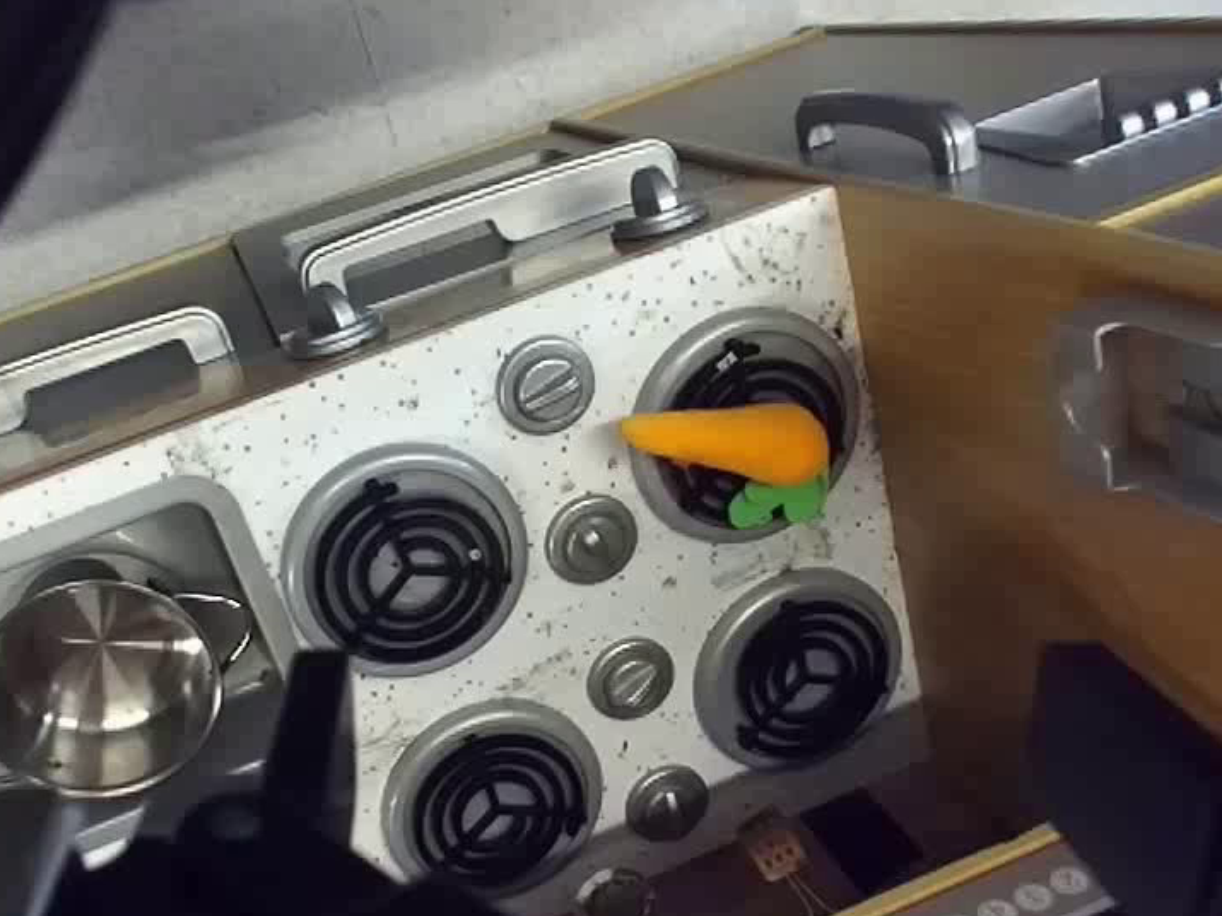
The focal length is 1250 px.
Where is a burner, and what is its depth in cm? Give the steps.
Pixel: (799, 665)
Edge pixels: (698, 668), (899, 668)
Size in the image = 899 − 698 = 201 px
True size ≈ 12.2 cm
Distance = focal length × true size ÷ size in the image = 1250 × 12.2 ÷ 201 = 75.9 cm
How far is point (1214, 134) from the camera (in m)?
0.572
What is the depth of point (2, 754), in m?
0.684
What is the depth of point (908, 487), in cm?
70.4
